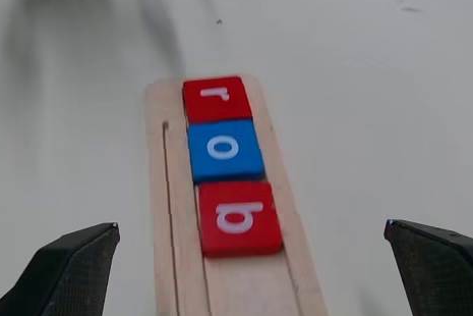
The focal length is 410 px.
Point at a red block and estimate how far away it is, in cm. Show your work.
Location: (240, 225)
Opposite edges: (201, 220), (277, 216)
Size in the image = sqrt((277 - 201)^2 + (220 - 216)^2) = 76 px
Actual size: about 3.1 cm
Distance from the camera = focal length * actual size / size in the image = 410 * 3.1 / 76 = 16.7 cm
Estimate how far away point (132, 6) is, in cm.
26.5
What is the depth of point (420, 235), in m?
0.09
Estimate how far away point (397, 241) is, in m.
0.10
